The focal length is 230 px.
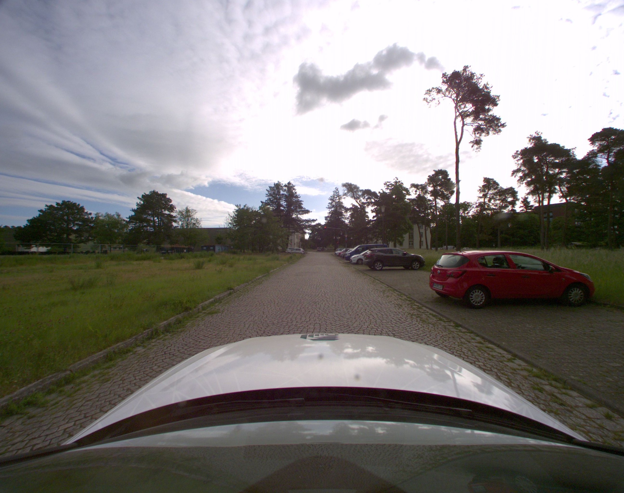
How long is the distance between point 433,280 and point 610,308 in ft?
12.8

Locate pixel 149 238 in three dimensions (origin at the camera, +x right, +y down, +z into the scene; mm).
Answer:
(-45722, -1694, 63946)

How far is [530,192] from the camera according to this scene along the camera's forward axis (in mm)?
44541

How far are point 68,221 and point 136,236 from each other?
88.8 ft

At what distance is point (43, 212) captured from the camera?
7028 centimetres

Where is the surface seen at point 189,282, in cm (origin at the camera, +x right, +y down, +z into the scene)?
(-525, 153, 965)

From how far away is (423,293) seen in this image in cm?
807

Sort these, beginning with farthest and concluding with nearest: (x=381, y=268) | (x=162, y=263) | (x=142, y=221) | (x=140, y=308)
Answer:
(x=142, y=221) → (x=162, y=263) → (x=381, y=268) → (x=140, y=308)

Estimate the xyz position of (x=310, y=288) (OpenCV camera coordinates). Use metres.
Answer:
(-0.22, 1.59, 8.59)

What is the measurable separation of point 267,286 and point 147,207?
74.1m

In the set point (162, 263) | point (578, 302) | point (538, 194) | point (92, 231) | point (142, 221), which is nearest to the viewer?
point (578, 302)

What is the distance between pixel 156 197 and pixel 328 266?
7035cm

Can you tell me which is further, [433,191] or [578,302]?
[433,191]

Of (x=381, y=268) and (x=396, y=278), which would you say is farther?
(x=381, y=268)

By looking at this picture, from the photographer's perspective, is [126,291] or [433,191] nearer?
[126,291]

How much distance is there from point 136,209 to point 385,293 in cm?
8221

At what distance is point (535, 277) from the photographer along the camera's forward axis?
6031 mm

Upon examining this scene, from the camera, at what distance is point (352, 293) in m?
7.82

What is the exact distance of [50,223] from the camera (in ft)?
218

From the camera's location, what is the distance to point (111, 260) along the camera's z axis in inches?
963

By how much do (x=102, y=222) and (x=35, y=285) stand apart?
8020cm

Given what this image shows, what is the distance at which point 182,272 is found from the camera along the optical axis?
46.7 ft

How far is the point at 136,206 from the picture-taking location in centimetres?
6545
